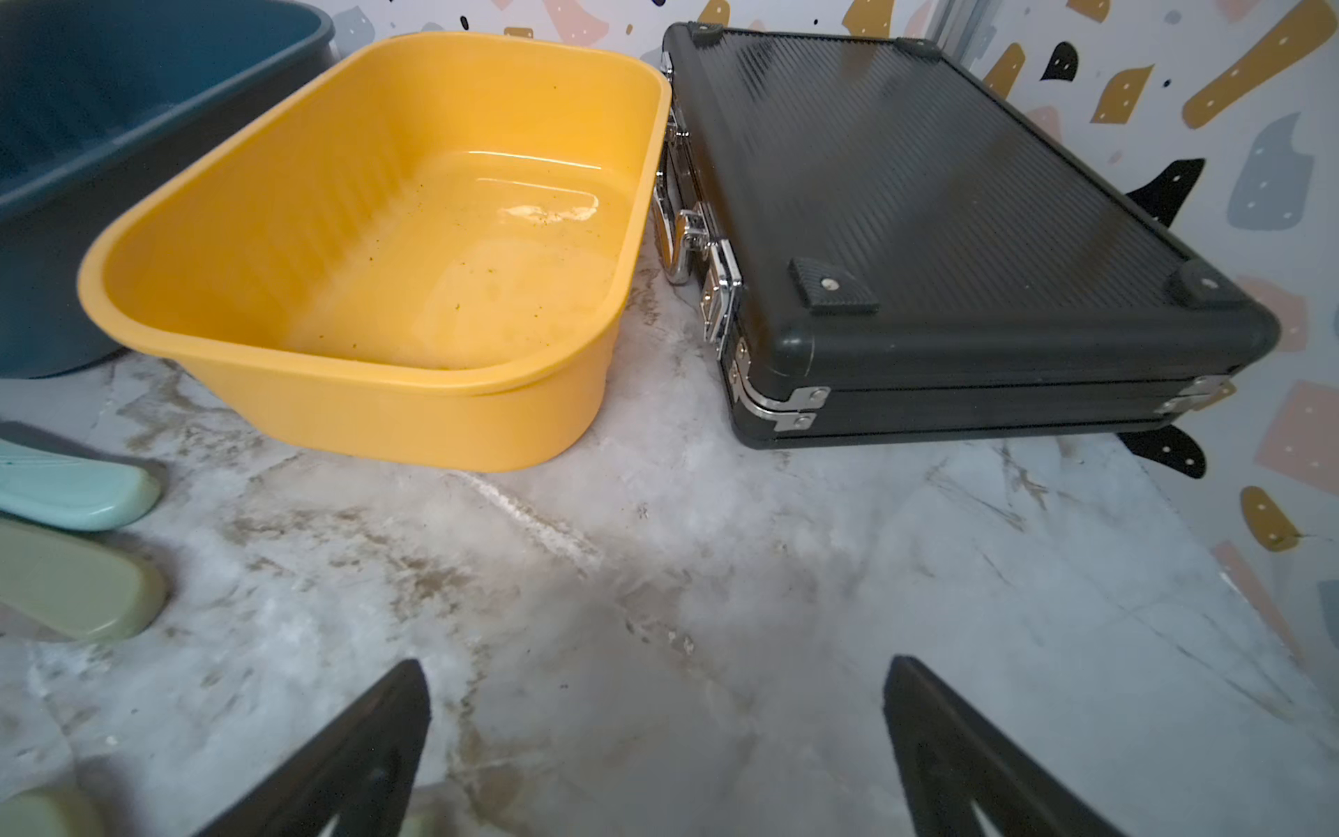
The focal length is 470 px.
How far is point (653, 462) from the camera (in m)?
0.190
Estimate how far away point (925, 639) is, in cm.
15.9
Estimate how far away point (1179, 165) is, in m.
0.239
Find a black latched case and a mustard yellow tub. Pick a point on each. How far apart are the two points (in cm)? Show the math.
Black latched case: at (941, 289), depth ~ 17.1 cm
Mustard yellow tub: at (379, 268), depth ~ 23.9 cm
Difference in the image plane ~ 24.7 cm
Depth difference = 23.9 - 17.1 = 6.8 cm
Distance = sqrt(difference in the image plane**2 + depth difference**2) = sqrt(24.7**2 + 6.8**2) = 25.6 cm
